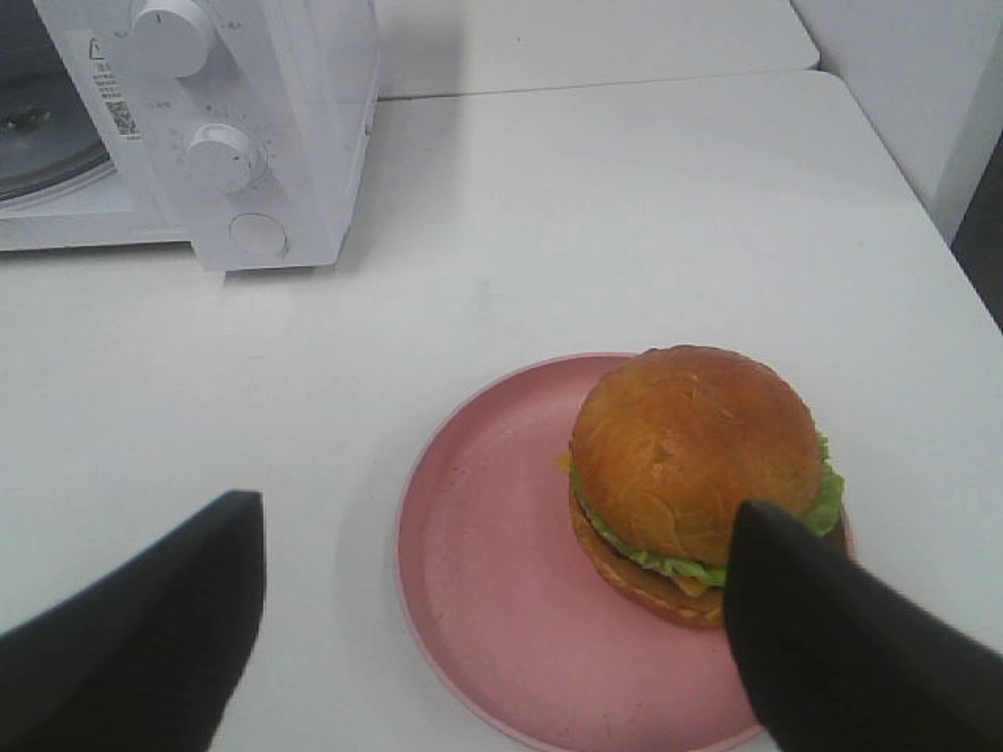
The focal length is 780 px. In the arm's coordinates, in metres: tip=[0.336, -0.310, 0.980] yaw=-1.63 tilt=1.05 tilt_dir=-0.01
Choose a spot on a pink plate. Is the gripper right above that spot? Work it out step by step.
Pink plate: pixel (488, 582)
Spot straight below the gripper: below the image
Gap right in the image ≈ -0.020 m
Gap up in the image ≈ 0.096 m
Image right, in the arm's axes = (cos(yaw), sin(yaw)) = (cos(-1.63), sin(-1.63)) = (-0.059, -0.998)
Image up, in the arm's axes = (-sin(yaw), cos(yaw)) = (0.998, -0.059)
Move = gap right × image right + gap up × image up = -0.020 × (-0.059, -0.998) + 0.096 × (0.998, -0.059) = (0.097, 0.014) m
Target = tip + move = (0.336, -0.310) + (0.097, 0.014) = (0.433, -0.296) m
Length of the move = √(0.097² + 0.014²) = 0.098 m
Lined up (within 0.02 m)? 0.098 ≥ 0.02, so no
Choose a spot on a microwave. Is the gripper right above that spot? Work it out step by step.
Microwave: pixel (300, 94)
Spot straight below the gripper: below the image
Gap right in the image ≈ -0.123 m
Gap up in the image ≈ 0.356 m
Image right, in the arm's axes = (cos(yaw), sin(yaw)) = (cos(-1.63), sin(-1.63)) = (-0.059, -0.998)
Image up, in the arm's axes = (-sin(yaw), cos(yaw)) = (0.998, -0.059)
Move = gap right × image right + gap up × image up = -0.123 × (-0.059, -0.998) + 0.356 × (0.998, -0.059) = (0.363, 0.102) m
Target = tip + move = (0.336, -0.310) + (0.363, 0.102) = (0.699, -0.208) m
Length of the move = √(0.363² + 0.102²) = 0.377 m
Lined up (within 0.02 m)? 0.377 ≥ 0.02, so no
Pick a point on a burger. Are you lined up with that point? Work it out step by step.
Burger: pixel (696, 455)
Spot straight below the gripper: below the image
Gap right in the image ≈ 0.069 m
Gap up in the image ≈ 0.107 m
Image right, in the arm's axes = (cos(yaw), sin(yaw)) = (cos(-1.63), sin(-1.63)) = (-0.059, -0.998)
Image up, in the arm's axes = (-sin(yaw), cos(yaw)) = (0.998, -0.059)
Move = gap right × image right + gap up × image up = 0.069 × (-0.059, -0.998) + 0.107 × (0.998, -0.059) = (0.103, -0.075) m
Target = tip + move = (0.336, -0.310) + (0.103, -0.075) = (0.439, -0.385) m
Length of the move = √(0.103² + (-0.075)²) = 0.127 m
Lined up (within 0.02 m)? 0.127 ≥ 0.02, so no
